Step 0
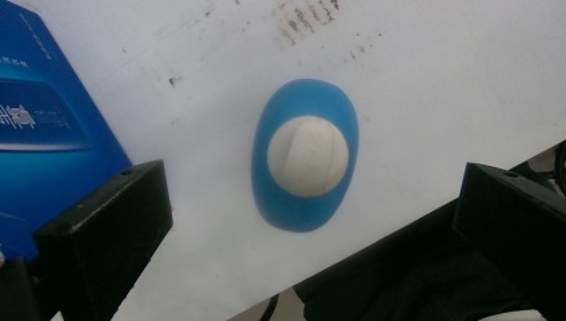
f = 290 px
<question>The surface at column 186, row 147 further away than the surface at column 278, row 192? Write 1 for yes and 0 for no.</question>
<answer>1</answer>
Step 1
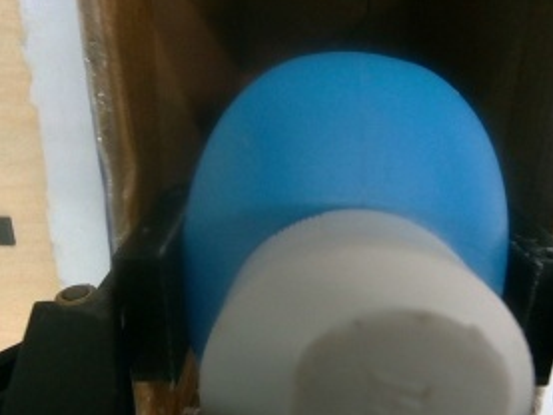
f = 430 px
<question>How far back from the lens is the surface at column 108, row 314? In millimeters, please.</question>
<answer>Around 69mm</answer>
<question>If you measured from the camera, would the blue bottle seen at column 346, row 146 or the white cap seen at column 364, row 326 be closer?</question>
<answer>The white cap</answer>
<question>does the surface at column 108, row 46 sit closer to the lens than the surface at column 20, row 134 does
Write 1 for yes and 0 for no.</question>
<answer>1</answer>
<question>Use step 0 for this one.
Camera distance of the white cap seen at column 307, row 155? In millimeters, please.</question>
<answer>Around 110mm</answer>
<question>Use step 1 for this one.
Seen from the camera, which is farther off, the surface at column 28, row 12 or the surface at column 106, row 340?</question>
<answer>The surface at column 28, row 12</answer>
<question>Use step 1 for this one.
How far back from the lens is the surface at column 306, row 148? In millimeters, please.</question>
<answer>Around 73mm</answer>
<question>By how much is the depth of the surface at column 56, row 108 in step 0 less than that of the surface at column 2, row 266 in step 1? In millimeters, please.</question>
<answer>68mm</answer>
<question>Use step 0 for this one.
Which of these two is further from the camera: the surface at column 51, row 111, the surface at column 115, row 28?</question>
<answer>The surface at column 115, row 28</answer>
